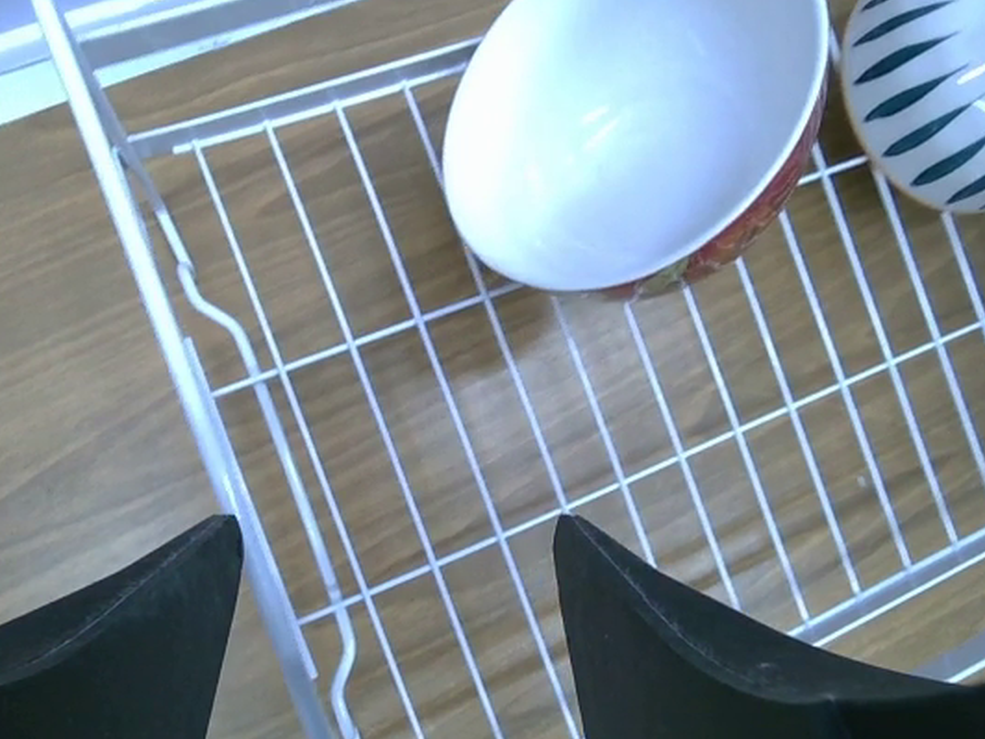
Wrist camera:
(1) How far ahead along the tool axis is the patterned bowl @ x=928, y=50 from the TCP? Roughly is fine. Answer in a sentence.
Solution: The patterned bowl @ x=928, y=50 lies ahead of the gripper tips, along the gripper axis, by 21 centimeters.
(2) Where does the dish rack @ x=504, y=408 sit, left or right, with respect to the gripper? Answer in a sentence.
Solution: Horizontally, the dish rack @ x=504, y=408 is offset from the gripper to the right.
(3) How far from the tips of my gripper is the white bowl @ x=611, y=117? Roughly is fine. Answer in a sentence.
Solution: The distance from the fingertips to the white bowl @ x=611, y=117 is 17 centimeters.
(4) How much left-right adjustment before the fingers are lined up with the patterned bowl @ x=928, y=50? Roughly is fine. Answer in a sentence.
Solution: The left/right displacement of the patterned bowl @ x=928, y=50 relative to the tool tip is 20 centimeters to the right.
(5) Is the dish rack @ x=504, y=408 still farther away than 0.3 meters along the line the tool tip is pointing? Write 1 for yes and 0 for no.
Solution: 0
